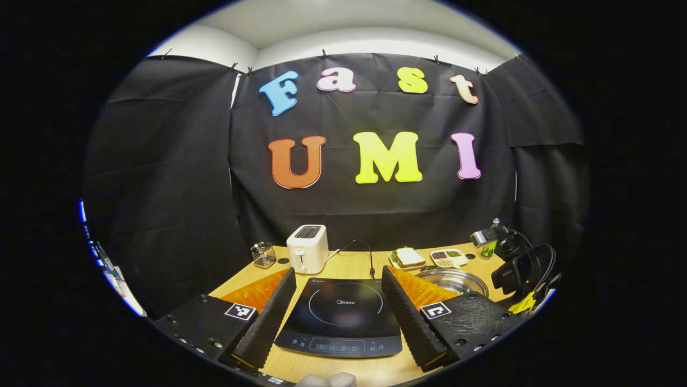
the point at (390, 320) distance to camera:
11 inches
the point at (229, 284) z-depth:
17 inches
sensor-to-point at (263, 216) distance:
33 inches
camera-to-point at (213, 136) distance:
26 inches
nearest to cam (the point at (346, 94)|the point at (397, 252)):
The point at (397, 252)
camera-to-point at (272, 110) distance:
31 inches
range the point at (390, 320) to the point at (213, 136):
43 inches
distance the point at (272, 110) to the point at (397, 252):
41 inches
